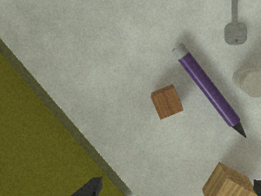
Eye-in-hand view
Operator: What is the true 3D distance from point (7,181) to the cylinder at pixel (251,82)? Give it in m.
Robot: Around 0.64m
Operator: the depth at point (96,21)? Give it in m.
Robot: Around 0.31m
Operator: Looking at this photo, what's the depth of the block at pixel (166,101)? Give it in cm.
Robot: Around 29cm
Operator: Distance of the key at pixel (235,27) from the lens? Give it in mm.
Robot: Around 285mm
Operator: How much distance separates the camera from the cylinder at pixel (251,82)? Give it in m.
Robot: Around 0.26m
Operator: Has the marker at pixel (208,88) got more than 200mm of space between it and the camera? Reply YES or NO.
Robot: YES
